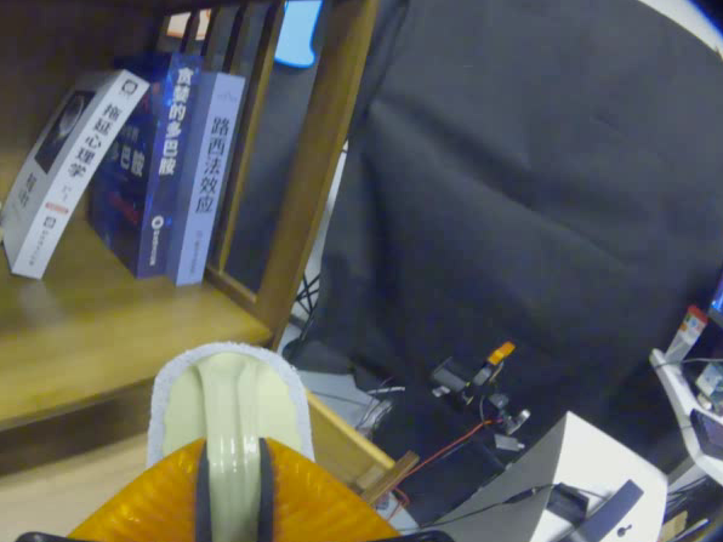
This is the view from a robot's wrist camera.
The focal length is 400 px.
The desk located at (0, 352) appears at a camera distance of 20 centimetres.
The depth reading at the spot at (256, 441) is 13 centimetres.
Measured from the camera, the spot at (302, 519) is 8 centimetres away.
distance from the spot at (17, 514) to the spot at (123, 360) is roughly 19 centimetres
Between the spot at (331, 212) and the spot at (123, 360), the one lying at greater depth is the spot at (331, 212).
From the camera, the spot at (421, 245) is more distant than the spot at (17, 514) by 90 centimetres.
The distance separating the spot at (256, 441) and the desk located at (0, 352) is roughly 24 centimetres.
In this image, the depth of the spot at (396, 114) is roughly 104 centimetres.
